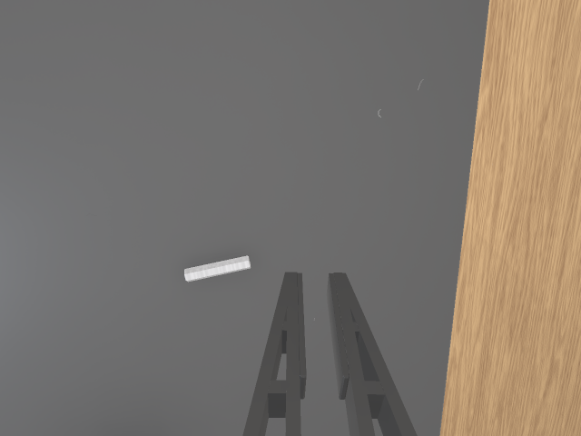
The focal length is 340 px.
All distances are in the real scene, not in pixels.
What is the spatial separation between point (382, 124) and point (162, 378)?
0.163 meters

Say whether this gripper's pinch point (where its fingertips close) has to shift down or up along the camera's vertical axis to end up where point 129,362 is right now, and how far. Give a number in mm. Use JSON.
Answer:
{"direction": "down", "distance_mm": 47}

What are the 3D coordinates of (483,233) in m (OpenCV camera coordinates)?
(0.602, 0.050, 1.060)

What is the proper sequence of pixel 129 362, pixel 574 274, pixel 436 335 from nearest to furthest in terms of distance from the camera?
pixel 129 362
pixel 436 335
pixel 574 274

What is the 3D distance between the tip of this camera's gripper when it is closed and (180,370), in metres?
0.096

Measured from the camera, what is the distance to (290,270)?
0.168 m

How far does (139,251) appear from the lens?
0.155 m

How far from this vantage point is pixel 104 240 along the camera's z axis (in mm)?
152

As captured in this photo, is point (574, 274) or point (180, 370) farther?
point (574, 274)

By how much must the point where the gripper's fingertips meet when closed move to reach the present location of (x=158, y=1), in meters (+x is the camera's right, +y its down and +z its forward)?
(-0.062, -0.112, 0.021)

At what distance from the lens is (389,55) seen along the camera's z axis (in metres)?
0.156

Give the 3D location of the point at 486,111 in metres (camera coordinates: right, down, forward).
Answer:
(0.571, -0.311, 0.990)

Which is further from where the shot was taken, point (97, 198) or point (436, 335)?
point (436, 335)

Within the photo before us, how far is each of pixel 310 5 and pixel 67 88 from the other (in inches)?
4.26

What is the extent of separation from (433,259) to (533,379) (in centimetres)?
138.4

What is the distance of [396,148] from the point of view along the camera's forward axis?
165 mm

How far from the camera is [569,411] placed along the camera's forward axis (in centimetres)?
123.9

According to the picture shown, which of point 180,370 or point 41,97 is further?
point 180,370

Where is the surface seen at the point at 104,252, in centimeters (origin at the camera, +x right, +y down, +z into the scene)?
(-8.4, 1.6, 15.3)

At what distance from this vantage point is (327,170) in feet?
0.530

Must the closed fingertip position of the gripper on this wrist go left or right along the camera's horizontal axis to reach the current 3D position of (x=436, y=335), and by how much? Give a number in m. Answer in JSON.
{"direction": "right", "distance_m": 0.072}

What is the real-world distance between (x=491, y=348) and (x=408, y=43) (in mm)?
1273

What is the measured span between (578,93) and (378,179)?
4.078 feet

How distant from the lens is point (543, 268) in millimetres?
1114

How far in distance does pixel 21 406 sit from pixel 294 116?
186 millimetres

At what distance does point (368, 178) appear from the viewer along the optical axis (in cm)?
16.5

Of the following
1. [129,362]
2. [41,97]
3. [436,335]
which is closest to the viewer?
[41,97]
